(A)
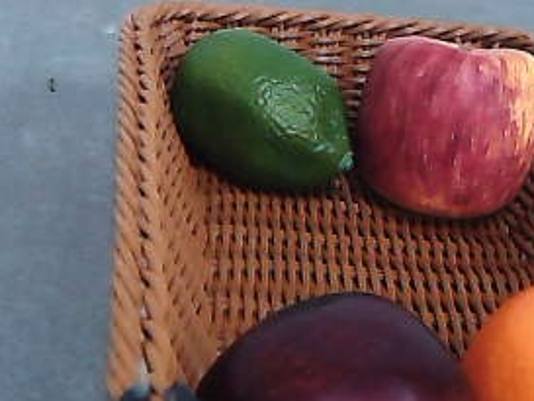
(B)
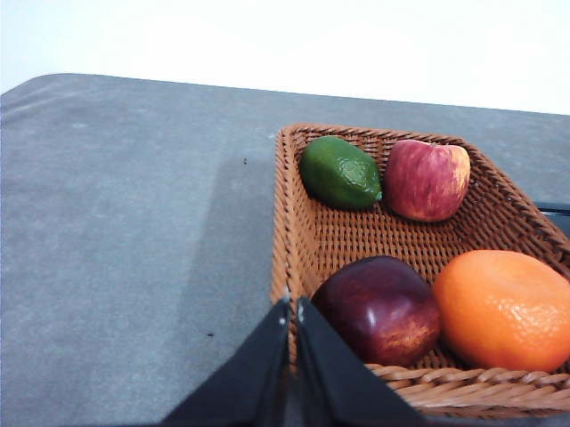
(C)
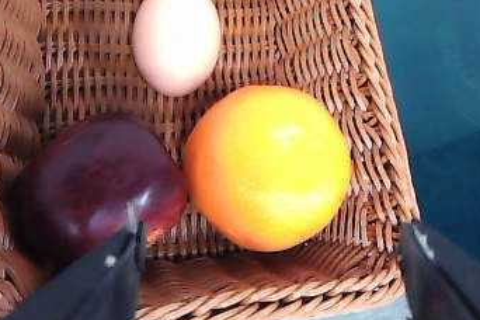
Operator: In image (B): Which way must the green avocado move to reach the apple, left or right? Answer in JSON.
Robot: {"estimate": "right"}
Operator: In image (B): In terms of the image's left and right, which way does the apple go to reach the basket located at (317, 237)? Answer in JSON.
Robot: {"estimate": "left"}
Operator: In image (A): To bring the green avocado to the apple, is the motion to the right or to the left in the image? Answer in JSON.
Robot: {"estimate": "right"}
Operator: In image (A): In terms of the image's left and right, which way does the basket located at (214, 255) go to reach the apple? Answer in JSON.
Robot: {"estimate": "right"}
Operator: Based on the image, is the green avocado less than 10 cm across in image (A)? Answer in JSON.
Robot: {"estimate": true}
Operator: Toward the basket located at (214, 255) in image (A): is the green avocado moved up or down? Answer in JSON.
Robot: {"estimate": "down"}
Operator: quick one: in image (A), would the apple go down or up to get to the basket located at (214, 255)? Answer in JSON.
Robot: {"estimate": "down"}
